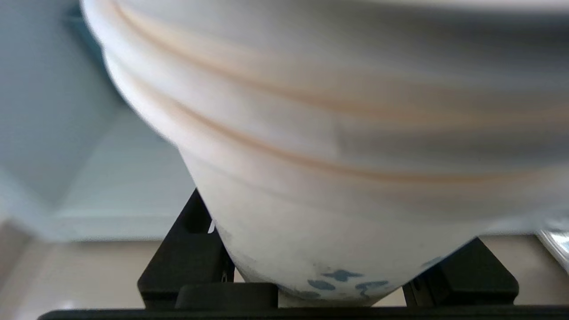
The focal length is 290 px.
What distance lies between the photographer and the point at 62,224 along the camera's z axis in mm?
191

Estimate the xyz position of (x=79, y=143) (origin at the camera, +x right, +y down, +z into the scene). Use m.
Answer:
(-0.142, -0.012, 0.199)

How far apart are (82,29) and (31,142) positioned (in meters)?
0.08

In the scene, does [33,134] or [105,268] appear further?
[105,268]

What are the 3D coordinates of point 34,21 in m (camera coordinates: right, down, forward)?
(-0.143, -0.079, 0.165)

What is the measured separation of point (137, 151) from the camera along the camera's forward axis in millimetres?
215

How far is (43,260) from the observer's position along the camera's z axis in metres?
0.22

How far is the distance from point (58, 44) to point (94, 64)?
2.7cm

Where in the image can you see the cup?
(338,186)

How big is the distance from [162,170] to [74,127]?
0.06m

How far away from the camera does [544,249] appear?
20.1 centimetres

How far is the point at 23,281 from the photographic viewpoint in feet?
0.69

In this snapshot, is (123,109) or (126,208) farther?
(123,109)

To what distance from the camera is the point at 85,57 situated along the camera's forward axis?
19.8cm

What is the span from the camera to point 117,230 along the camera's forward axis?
196 millimetres

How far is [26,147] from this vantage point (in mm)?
166
